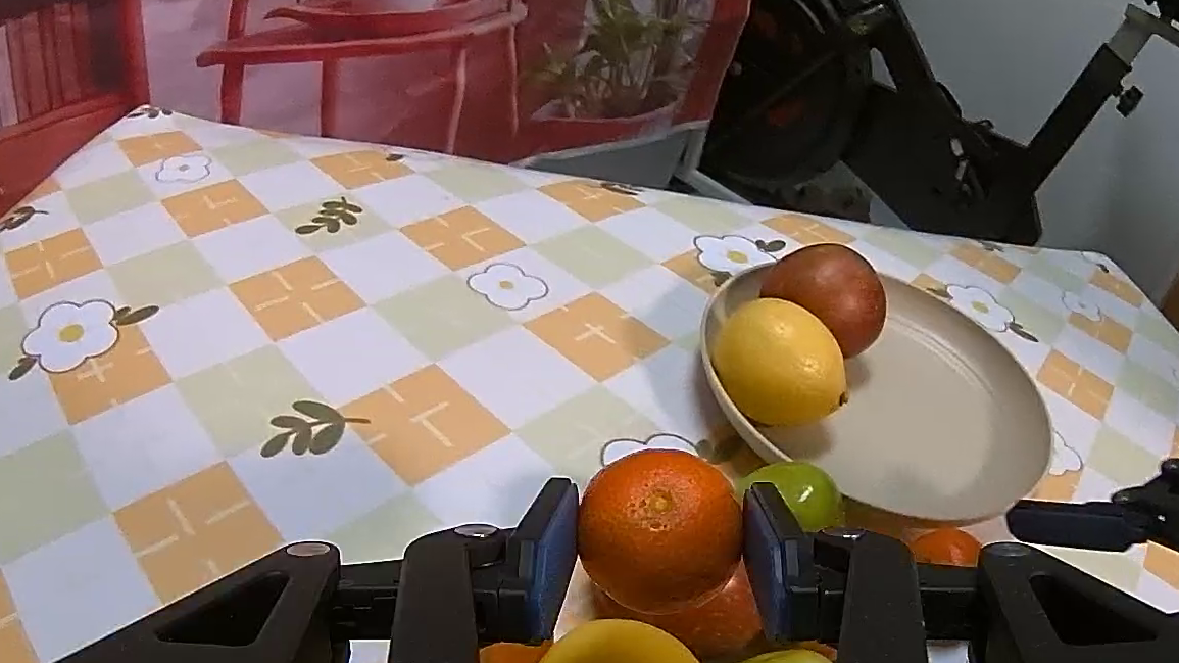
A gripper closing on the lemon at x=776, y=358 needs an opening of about 2 inches.
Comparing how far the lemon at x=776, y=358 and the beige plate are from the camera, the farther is the beige plate.
